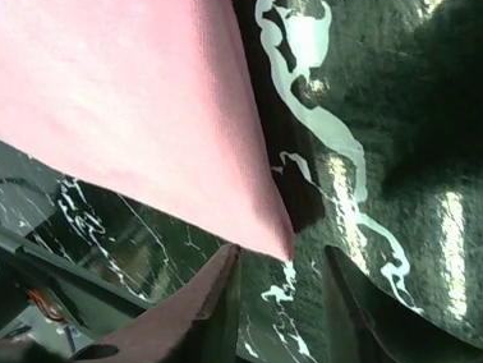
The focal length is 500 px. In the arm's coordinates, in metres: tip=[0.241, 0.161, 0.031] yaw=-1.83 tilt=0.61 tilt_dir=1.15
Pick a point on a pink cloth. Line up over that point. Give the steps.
Pink cloth: pixel (58, 9)
Where the gripper would land: (323, 206)
Offset right in the picture ≈ -0.078 m
Offset up in the picture ≈ 0.057 m
Picture right, in the arm's axes = (cos(yaw), sin(yaw)) = (cos(-1.83), sin(-1.83)) = (-0.256, -0.967)
Picture up, in the arm's axes = (-sin(yaw), cos(yaw)) = (0.967, -0.256)
Move = offset right × picture right + offset up × picture up = -0.078 × (-0.256, -0.967) + 0.057 × (0.967, -0.256) = (0.075, 0.061) m
Goal = tip + move = (0.241, 0.161) + (0.075, 0.061) = (0.316, 0.222) m
Distance to move = √(0.075² + 0.061²) = 0.097 m
Lined up to begin with (within 0.02 m)? 0.097 ≥ 0.02, so no
